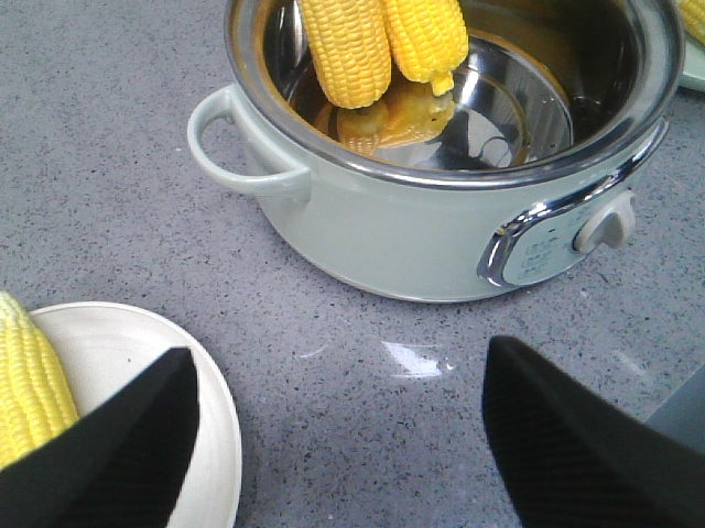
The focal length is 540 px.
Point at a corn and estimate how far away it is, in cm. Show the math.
Pixel: (426, 32)
Opposite edges: (392, 51), (467, 35)
Span in the image = sqrt((467 - 392)^2 + (51 - 35)^2) = 77 px
True span ≈ 4.9 cm
Distance from the camera = focal length * true span / span in the image = 540 * 4.9 / 77 = 34.4 cm
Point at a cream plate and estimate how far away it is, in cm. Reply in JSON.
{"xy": [106, 341], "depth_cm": 33.1}
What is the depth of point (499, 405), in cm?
11.2
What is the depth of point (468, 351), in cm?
33.7
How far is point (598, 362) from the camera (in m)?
0.331
